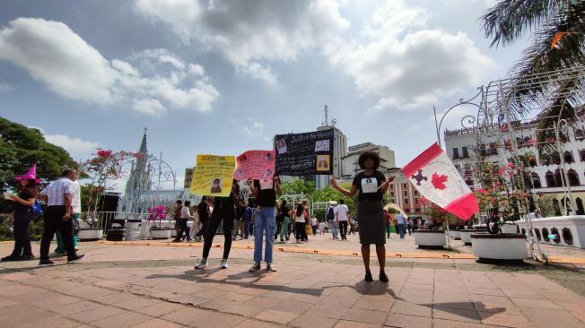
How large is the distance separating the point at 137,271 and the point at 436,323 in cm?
419

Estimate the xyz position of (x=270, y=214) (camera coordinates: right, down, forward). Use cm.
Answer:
(-37, 86, 496)

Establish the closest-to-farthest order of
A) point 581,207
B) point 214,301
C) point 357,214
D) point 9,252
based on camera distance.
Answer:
point 214,301 < point 357,214 < point 9,252 < point 581,207

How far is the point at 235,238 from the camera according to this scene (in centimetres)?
1315

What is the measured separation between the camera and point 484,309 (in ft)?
8.82

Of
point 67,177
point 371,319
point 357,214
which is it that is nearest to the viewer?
point 371,319

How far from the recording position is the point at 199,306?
2760 millimetres

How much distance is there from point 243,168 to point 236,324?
327 cm

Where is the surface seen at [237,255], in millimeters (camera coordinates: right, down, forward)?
(-1301, 2169, 6871)

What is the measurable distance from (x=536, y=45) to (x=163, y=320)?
1100 centimetres

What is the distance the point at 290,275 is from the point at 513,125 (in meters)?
7.51

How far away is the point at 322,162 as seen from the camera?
773cm

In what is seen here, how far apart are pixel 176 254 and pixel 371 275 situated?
5043mm

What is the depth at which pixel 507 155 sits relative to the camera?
336 inches

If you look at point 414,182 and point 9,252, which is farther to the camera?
point 9,252

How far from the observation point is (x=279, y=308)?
273cm

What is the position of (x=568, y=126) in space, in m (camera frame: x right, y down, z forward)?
(9.52, -1.29, 10.05)

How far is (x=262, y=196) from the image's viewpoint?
499cm

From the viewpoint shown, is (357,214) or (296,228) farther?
(296,228)

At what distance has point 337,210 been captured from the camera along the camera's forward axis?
13875mm

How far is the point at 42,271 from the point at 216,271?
2633 mm

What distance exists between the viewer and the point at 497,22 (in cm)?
850

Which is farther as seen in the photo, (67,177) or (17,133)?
(17,133)
